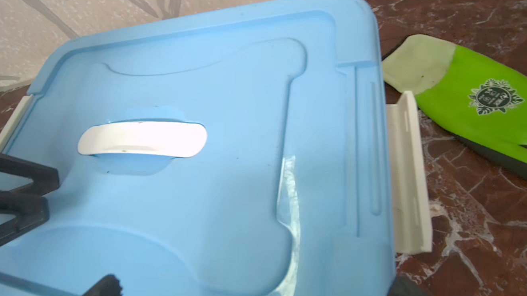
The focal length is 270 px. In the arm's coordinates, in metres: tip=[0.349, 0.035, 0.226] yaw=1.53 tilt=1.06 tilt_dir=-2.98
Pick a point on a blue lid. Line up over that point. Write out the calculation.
Blue lid: pixel (241, 237)
Going straight down, the gripper lands at: (276, 294)
Gap right in the image ≈ -0.017 m
Gap up in the image ≈ 0.025 m
Image right, in the arm's axes = (cos(yaw), sin(yaw)) = (cos(1.53), sin(1.53)) = (0.041, 0.999)
Image up, in the arm's axes = (-sin(yaw), cos(yaw)) = (-0.999, 0.041)
Move = gap right × image right + gap up × image up = -0.017 × (0.041, 0.999) + 0.025 × (-0.999, 0.041) = (-0.026, -0.016) m
Goal = tip + move = (0.349, 0.035) + (-0.026, -0.016) = (0.323, 0.019) m
Distance to move = √((-0.026)² + (-0.016)²) = 0.031 m
Lined up to begin with (within 0.02 m)? 0.031 ≥ 0.02, so no
